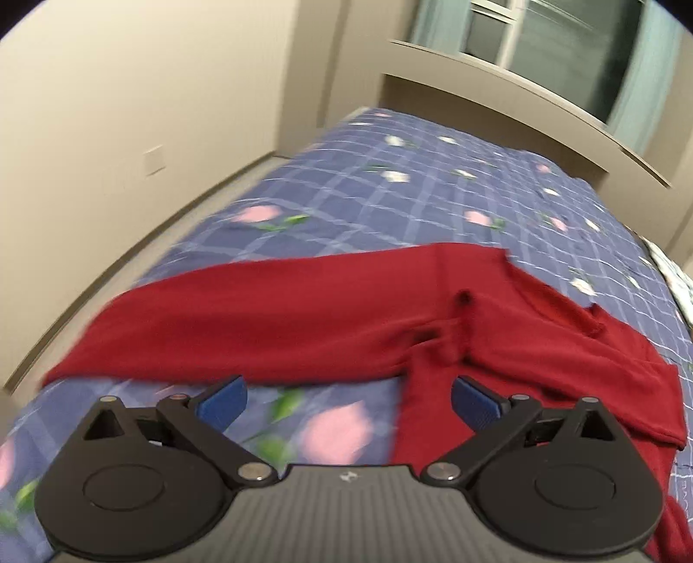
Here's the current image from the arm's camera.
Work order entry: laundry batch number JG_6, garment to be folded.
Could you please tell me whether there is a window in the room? Yes, there is.
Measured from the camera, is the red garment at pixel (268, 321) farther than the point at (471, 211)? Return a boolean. False
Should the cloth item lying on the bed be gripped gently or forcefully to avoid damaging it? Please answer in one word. Gently
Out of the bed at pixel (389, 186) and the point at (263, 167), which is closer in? The bed at pixel (389, 186).
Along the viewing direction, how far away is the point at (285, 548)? 39 mm.
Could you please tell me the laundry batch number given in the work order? JG_6
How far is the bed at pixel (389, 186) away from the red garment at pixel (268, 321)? 362 mm.
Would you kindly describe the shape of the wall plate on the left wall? The wall plate is roughly rectangular.
